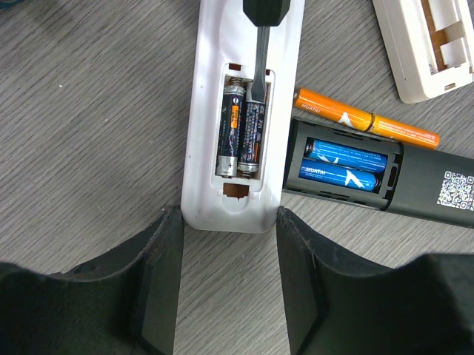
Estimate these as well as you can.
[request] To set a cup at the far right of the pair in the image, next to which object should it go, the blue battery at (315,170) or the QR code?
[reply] the QR code
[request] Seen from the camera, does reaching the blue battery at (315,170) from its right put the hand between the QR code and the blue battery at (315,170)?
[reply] yes
